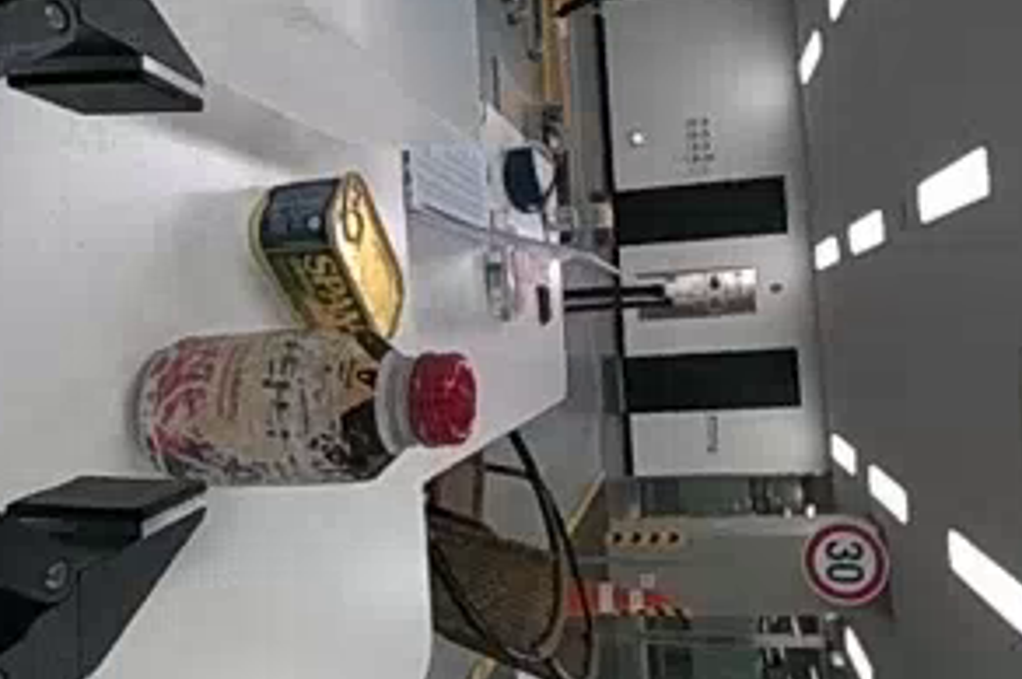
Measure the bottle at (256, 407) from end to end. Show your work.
Real size ≈ 13.4 cm
Endpoints: (138, 407), (474, 407)
Size in the image = 474 − 138 = 336 px
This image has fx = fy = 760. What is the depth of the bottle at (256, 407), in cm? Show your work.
Distance = focal length × real size ÷ size in the image = 760 × 13.4 ÷ 336 = 30.3 cm
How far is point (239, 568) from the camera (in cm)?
37.0
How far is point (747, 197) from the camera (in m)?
8.113
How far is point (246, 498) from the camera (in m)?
0.379
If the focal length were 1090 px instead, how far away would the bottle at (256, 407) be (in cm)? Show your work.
Distance = focal length × real size ÷ size in the image = 1090 × 13.4 ÷ 336 = 43.5 cm
